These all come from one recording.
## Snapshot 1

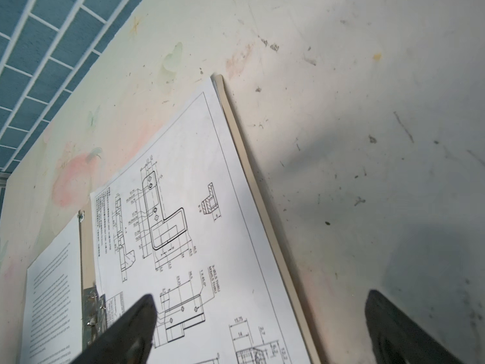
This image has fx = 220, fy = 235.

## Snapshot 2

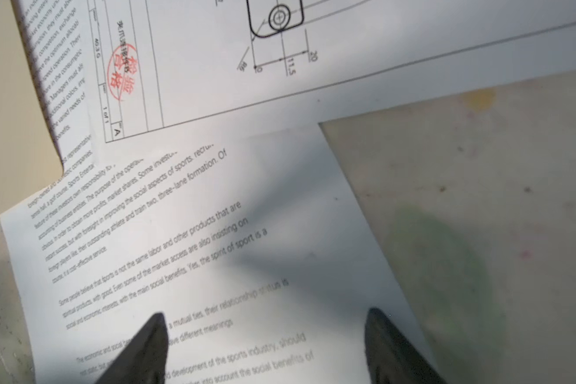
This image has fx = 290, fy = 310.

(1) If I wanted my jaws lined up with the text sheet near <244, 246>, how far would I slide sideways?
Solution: 0.5 centimeters left
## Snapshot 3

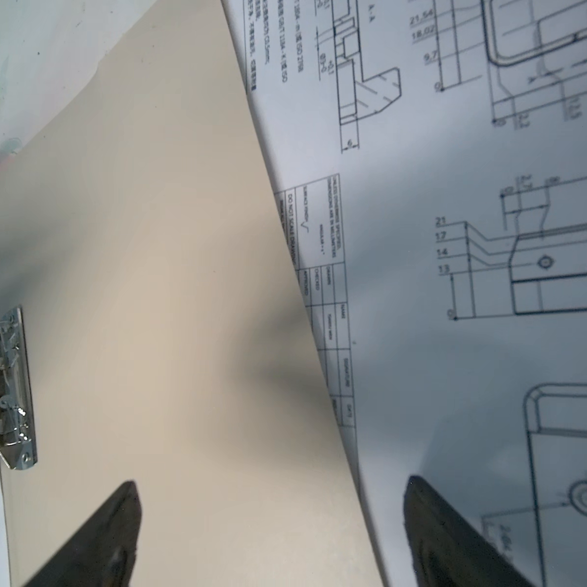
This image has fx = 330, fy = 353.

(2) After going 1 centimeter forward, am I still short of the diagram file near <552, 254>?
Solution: Yes
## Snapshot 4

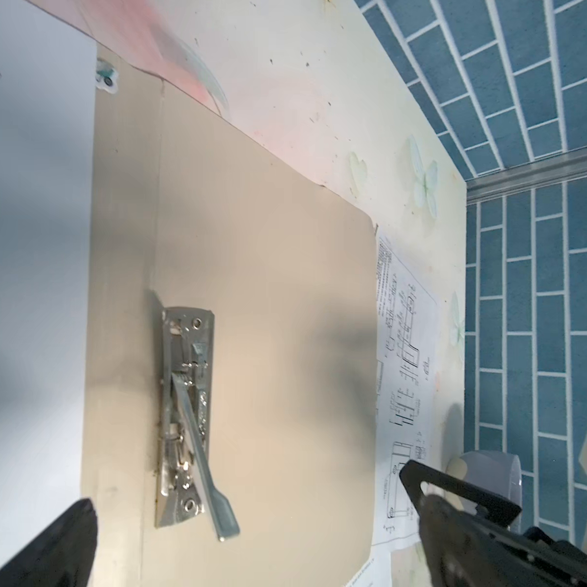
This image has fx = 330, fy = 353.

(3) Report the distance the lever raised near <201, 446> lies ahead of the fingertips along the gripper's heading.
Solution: Roughly 5.0 centimeters
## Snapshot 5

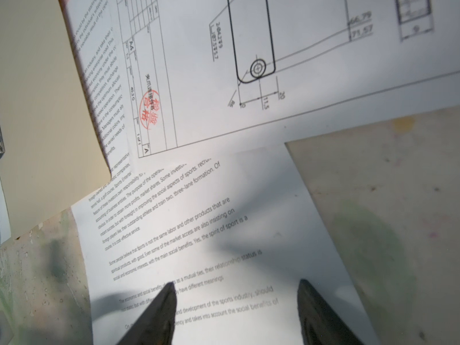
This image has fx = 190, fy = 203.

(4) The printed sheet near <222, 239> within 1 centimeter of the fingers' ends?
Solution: No
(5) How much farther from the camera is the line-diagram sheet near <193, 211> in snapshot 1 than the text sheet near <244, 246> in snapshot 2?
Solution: 7.1 centimeters
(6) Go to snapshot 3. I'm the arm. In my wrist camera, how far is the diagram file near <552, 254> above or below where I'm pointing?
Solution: 5.9 centimeters up
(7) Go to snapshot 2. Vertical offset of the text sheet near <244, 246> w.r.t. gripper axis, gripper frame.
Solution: 0.7 centimeters up
